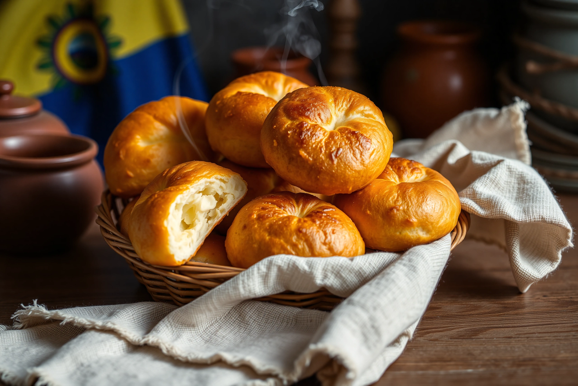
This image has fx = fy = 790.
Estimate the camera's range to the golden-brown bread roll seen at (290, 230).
roughly 22.5 in
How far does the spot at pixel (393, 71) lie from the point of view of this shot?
roughly 42.2 in
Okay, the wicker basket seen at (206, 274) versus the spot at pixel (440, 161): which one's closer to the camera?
the wicker basket seen at (206, 274)
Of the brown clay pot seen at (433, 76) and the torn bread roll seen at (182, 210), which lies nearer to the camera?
the torn bread roll
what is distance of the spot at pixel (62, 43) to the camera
roughly 43.6 in
